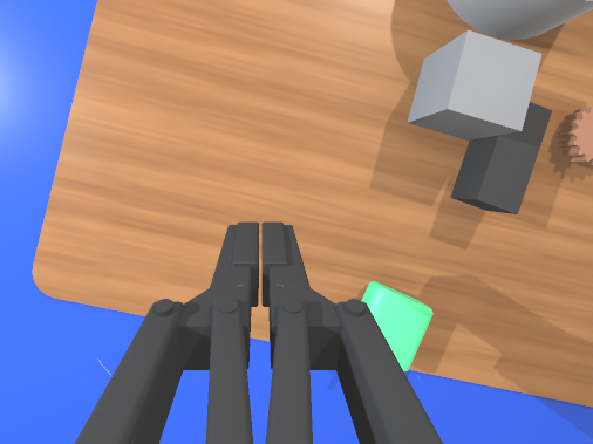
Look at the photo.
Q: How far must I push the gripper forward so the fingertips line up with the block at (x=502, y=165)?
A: 71 millimeters
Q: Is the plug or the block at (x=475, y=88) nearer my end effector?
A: The plug
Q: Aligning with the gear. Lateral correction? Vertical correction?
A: Right 194 millimeters and up 16 millimeters
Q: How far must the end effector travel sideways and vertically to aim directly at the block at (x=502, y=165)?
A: Right 135 millimeters and up 5 millimeters
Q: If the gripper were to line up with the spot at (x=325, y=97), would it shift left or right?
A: Right
